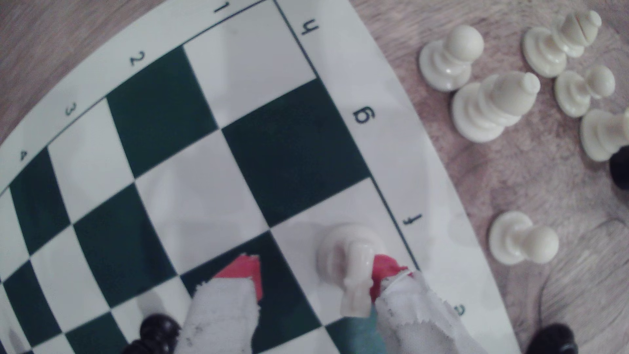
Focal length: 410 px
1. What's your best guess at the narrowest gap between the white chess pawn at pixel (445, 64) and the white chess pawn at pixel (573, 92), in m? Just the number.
0.038
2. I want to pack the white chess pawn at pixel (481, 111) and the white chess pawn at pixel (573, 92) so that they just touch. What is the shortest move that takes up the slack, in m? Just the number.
0.031
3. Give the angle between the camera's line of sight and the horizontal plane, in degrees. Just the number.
87
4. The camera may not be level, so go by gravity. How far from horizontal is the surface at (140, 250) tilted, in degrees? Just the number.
0
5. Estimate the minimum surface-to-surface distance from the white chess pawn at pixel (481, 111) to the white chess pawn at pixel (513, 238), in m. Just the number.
0.025
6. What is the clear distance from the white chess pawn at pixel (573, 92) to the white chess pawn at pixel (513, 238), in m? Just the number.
0.043
